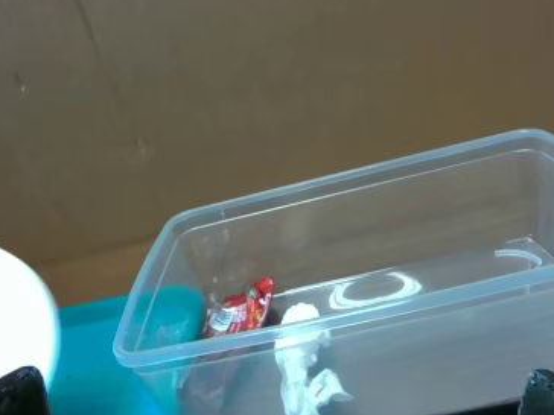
Prompt: Left or right of the claw is the white tissue?
A: left B: right
Response: B

Prompt: How far must I push the gripper forward so the fingertips line up with the white tissue?
A: 0.147 meters B: 0.313 meters
Response: A

